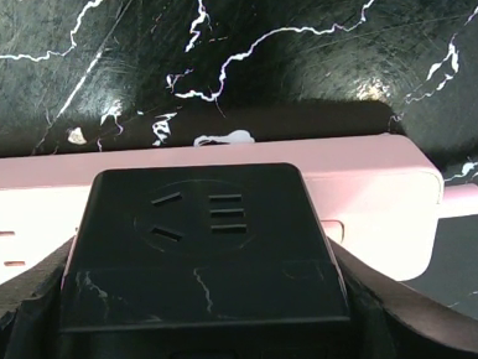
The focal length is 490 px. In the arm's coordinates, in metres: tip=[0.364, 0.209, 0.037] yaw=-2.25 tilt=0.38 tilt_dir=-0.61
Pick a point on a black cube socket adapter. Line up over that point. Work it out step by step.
Black cube socket adapter: pixel (206, 317)
Going straight down, the gripper lands at: (201, 240)
Offset right in the picture: about 0.003 m
Offset up in the picture: about 0.023 m (measured in the arm's xy plane; from this camera angle, the point appears below the landing spot)
Picture right, in the arm's axes = (cos(yaw), sin(yaw)) = (cos(-2.25), sin(-2.25)) = (-0.628, -0.778)
Picture up, in the arm's axes = (-sin(yaw), cos(yaw)) = (0.778, -0.628)
Move = offset right * picture right + offset up * picture up = 0.003 * (-0.628, -0.778) + 0.023 * (0.778, -0.628) = (0.016, -0.017) m
Goal = tip + move = (0.364, 0.209) + (0.016, -0.017) = (0.380, 0.192) m
Distance to move = sqrt(0.016^2 + (-0.017)^2) = 0.023 m
Already lined up (within 0.02 m)? 0.023 >= 0.02, so no
